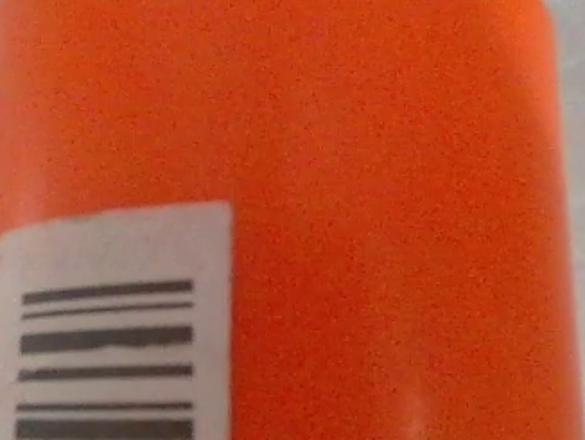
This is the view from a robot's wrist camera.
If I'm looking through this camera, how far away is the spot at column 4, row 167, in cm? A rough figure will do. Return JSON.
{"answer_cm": 6}
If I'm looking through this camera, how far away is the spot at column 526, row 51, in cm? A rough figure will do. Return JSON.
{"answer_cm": 6}
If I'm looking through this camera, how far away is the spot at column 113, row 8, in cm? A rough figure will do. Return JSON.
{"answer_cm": 5}
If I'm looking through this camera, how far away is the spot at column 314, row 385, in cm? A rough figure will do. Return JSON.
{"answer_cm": 5}
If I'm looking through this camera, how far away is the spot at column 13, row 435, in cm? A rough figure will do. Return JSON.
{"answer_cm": 5}
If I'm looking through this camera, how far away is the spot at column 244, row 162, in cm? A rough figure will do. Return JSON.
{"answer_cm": 5}
